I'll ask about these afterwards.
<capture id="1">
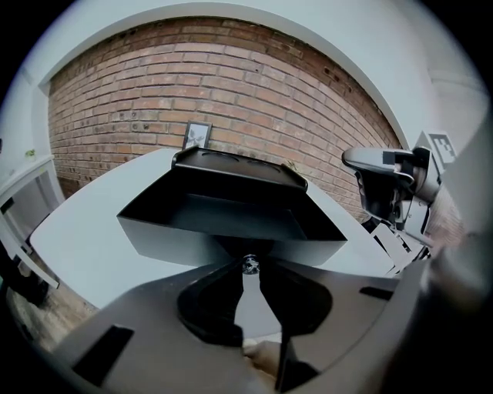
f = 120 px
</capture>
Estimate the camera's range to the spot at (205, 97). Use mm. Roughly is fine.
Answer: The spot at (205, 97) lies at roughly 395 mm from the camera.
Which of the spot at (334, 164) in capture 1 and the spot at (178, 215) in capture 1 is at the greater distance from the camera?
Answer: When the spot at (334, 164) in capture 1 and the spot at (178, 215) in capture 1 are compared by camera distance, the farther is the spot at (334, 164) in capture 1.
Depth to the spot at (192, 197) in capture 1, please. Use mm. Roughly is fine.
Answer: The distance between the lens and the spot at (192, 197) in capture 1 is 192 mm.
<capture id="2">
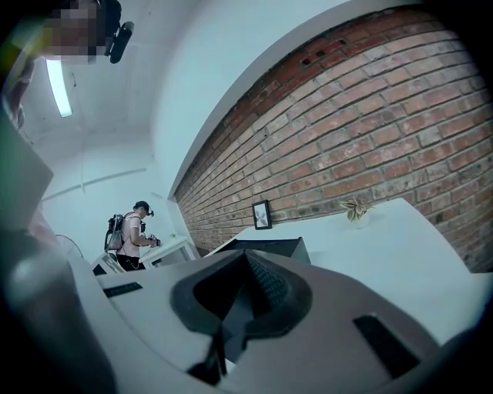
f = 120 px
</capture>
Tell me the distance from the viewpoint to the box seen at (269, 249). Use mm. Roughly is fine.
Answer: Along the camera's viewing axis, the box seen at (269, 249) is 252 mm out.
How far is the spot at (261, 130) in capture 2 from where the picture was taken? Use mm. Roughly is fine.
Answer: The spot at (261, 130) in capture 2 is at a depth of 524 mm.
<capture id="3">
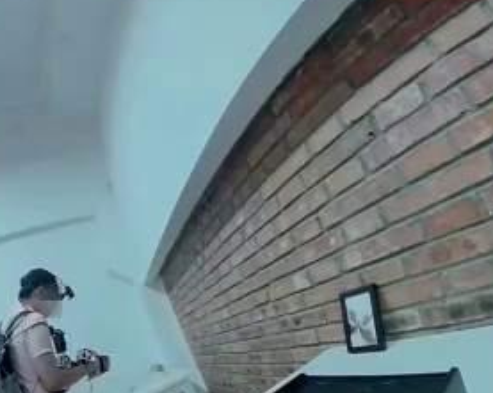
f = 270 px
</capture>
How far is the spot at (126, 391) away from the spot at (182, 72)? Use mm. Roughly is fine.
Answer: Taking depth into account, the spot at (126, 391) and the spot at (182, 72) are 1755 mm apart.
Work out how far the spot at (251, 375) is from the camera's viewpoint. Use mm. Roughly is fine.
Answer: The camera is separated from the spot at (251, 375) by 1088 mm.
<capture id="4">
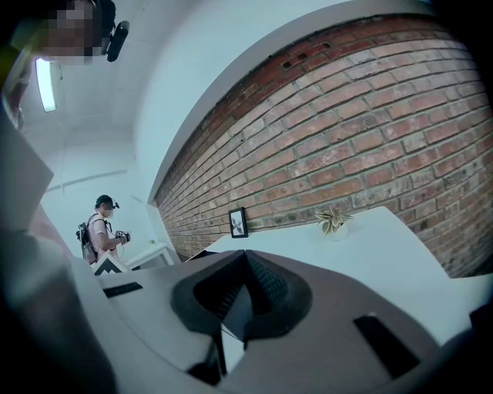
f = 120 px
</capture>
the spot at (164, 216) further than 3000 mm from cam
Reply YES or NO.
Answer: NO
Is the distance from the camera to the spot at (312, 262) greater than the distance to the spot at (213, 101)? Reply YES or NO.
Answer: NO
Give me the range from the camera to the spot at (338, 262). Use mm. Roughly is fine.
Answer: The camera's distance to the spot at (338, 262) comes out to 185 mm.
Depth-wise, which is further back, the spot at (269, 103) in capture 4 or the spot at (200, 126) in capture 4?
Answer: Comparing how far the spot at (269, 103) in capture 4 and the spot at (200, 126) in capture 4 are from the camera, the farther is the spot at (200, 126) in capture 4.
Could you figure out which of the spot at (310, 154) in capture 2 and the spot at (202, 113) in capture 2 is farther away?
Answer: Of the spot at (310, 154) in capture 2 and the spot at (202, 113) in capture 2, the more remote from the camera is the spot at (202, 113) in capture 2.
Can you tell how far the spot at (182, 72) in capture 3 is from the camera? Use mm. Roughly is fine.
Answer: From the look of it, the spot at (182, 72) in capture 3 is 942 mm from the camera.
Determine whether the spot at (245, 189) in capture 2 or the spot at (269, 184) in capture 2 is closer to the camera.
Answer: In the depth comparison of the spot at (245, 189) in capture 2 and the spot at (269, 184) in capture 2, the closer one is the spot at (269, 184) in capture 2.
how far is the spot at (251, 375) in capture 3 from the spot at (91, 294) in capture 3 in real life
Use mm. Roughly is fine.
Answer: A string stretched from the spot at (91, 294) in capture 3 to the spot at (251, 375) in capture 3 would measure 1528 mm.
